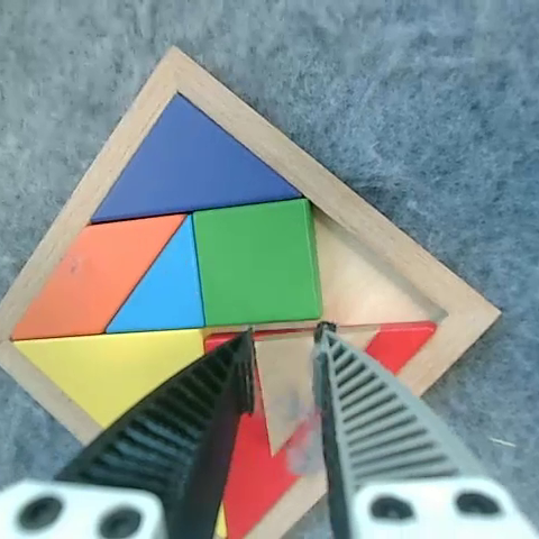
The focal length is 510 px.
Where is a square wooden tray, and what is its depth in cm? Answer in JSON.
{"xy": [371, 225], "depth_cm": 14.2}
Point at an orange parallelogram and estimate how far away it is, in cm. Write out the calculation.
Position in the image: (96, 275)
Endpoints: (66, 254), (126, 297)
Apparent span = √((126 − 66)² + (297 − 254)²) = 74 px
Real span ≈ 2.5 cm
Depth = focal length × real span / apparent span = 510 × 2.5 / 74 = 17.2 cm
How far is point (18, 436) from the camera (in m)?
0.191
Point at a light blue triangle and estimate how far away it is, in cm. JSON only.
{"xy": [167, 294], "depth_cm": 15.7}
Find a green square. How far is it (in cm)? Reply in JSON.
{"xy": [257, 261], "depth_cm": 14.8}
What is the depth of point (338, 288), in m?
0.152
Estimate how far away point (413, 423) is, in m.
0.092
